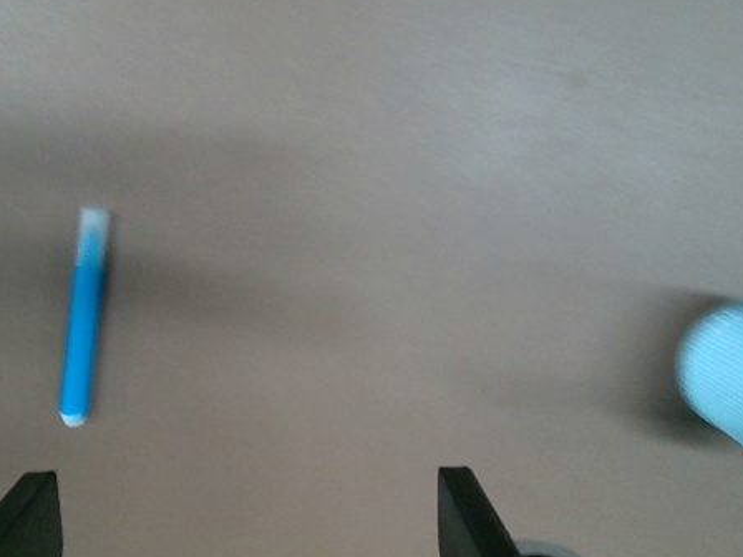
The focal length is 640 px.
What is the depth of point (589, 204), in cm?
35.7
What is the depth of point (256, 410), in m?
0.389
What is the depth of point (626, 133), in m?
0.349
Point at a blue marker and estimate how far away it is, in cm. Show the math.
Pixel: (87, 284)
Edges: (72, 427), (95, 207)
Size in pixels = √((95 - 72)² + (427 - 207)²) = 221 px
Physical size ≈ 13.6 cm
Distance from the camera = focal length × physical size / size in pixels = 640 × 13.6 / 221 = 39.4 cm
